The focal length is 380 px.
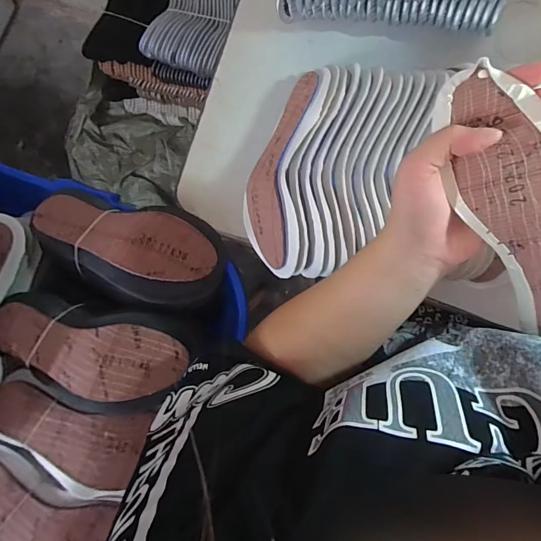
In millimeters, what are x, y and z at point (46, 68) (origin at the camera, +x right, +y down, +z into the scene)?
(-672, -616, 1112)

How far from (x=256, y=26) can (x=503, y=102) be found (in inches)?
12.52

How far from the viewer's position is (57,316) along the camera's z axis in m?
0.449

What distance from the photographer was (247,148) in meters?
0.452

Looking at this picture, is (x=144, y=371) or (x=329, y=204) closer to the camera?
(x=329, y=204)

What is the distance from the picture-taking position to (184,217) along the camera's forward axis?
45.1 centimetres

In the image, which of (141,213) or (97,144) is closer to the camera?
(141,213)

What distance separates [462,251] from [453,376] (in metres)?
0.087

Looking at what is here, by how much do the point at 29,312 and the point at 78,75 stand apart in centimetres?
106.3

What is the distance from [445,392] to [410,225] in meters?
0.111

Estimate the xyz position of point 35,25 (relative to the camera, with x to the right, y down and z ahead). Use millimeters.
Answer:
(-695, -732, 1080)

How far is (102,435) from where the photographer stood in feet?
1.441

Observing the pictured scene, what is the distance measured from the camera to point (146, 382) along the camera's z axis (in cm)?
43.7

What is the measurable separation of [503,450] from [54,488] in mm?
430

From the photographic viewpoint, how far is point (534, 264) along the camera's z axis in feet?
0.803

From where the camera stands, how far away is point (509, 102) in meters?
0.209

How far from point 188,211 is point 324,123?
192 millimetres

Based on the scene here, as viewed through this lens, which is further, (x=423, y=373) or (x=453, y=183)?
(x=423, y=373)

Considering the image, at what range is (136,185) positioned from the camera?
120.4 centimetres

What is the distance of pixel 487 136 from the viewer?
0.682ft

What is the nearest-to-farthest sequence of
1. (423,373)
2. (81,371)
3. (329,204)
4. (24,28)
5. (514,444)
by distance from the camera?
1. (514,444)
2. (423,373)
3. (329,204)
4. (81,371)
5. (24,28)

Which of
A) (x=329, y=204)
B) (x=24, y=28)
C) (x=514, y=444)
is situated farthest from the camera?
(x=24, y=28)

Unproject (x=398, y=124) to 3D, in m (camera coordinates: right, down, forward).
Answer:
(0.135, -0.156, 0.371)
